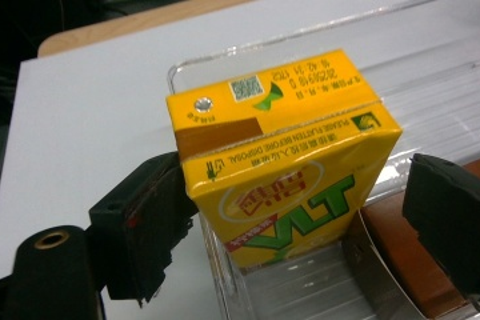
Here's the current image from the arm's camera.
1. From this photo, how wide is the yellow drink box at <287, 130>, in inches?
2.4
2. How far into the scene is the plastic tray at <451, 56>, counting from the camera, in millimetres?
261
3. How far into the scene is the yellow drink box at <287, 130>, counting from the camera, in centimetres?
8.4
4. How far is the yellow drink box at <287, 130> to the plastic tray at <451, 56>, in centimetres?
25.3
